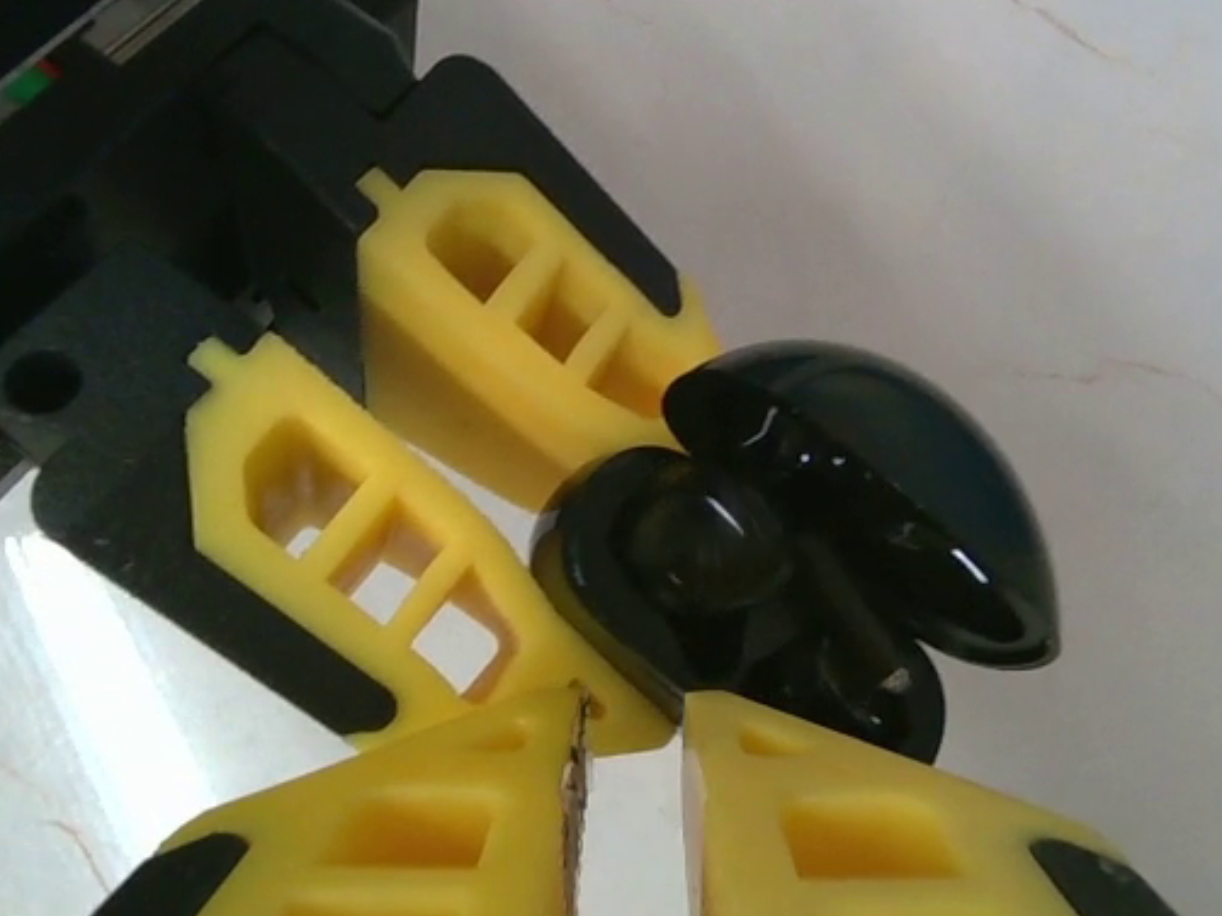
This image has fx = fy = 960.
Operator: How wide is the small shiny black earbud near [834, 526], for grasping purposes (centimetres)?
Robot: approximately 4.2 centimeters
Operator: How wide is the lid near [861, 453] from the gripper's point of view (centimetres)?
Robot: approximately 1.9 centimeters
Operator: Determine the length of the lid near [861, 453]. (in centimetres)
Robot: approximately 4.2 centimeters
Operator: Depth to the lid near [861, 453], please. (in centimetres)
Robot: approximately 8.9 centimeters
